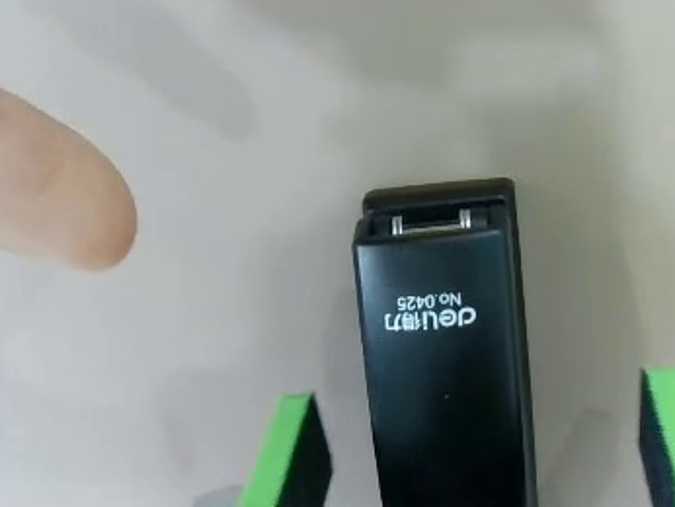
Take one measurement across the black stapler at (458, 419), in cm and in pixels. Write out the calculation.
True span ≈ 3.0 cm
Edges: (371, 427), (532, 414)
Span in pixels = √((532 − 371)² + (427 − 414)²) = 162 px
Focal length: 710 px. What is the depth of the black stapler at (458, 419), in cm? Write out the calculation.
Depth = focal length × true span ÷ span in pixels = 710 × 3.0 ÷ 162 = 13.1 cm
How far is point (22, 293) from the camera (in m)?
0.176
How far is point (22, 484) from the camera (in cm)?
19.8
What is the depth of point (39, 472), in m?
0.195
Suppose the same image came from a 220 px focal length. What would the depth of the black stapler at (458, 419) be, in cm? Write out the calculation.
Depth = focal length × true span ÷ span in pixels = 220 × 3.0 ÷ 162 = 4.1 cm
